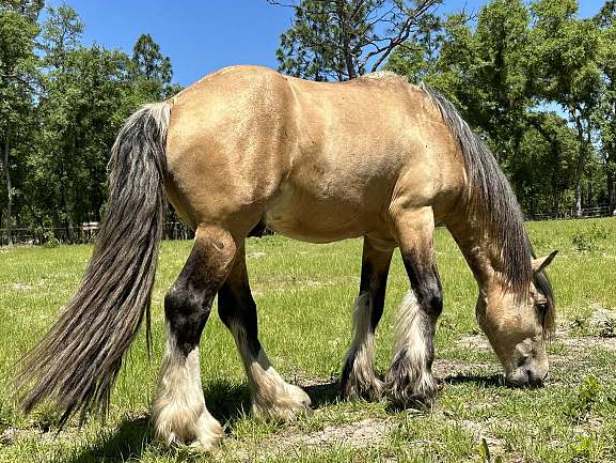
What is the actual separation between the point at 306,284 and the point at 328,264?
3059 millimetres

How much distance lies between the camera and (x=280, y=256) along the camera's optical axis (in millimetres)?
17463

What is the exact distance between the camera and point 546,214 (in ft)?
166

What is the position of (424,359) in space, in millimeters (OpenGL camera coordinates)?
(864, -951, -3997)

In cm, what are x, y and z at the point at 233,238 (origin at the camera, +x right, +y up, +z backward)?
(-47, -5, -342)

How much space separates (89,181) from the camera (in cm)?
4052

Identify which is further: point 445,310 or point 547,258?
point 445,310

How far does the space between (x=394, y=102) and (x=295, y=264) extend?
422 inches

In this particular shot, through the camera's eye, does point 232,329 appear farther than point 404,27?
No

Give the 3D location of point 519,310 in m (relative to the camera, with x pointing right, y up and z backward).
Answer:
(1.86, -0.70, -4.74)

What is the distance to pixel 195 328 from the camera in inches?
132

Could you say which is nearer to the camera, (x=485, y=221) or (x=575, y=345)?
(x=485, y=221)

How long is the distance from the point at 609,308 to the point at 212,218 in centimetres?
694

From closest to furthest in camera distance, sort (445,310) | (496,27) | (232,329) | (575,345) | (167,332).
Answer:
1. (167,332)
2. (232,329)
3. (575,345)
4. (445,310)
5. (496,27)

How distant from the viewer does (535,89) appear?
37.2 m

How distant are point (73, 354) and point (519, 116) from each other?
39.7 m

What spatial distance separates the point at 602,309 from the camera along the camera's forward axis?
7955 millimetres

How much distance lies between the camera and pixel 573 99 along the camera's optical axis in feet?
126

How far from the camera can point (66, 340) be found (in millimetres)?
3028

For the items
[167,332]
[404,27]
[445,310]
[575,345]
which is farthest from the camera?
[404,27]

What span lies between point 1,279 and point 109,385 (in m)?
12.6

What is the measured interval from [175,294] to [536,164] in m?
49.5

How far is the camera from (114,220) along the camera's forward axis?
3347 mm
